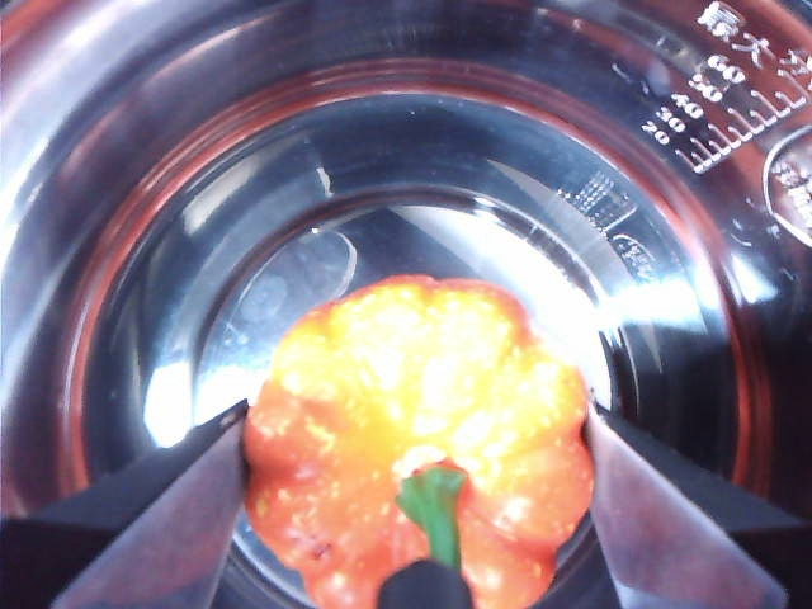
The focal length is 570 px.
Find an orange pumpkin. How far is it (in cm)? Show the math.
Location: (419, 420)
Edge pixels: (249, 442), (582, 442)
Span in the image = 582 - 249 = 333 px
Physical span ~ 6.7 cm
Distance = focal length * physical span / span in the image = 570 * 6.7 / 333 = 11.5 cm
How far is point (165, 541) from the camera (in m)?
0.09
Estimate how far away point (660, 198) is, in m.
0.15
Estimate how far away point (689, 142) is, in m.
0.13
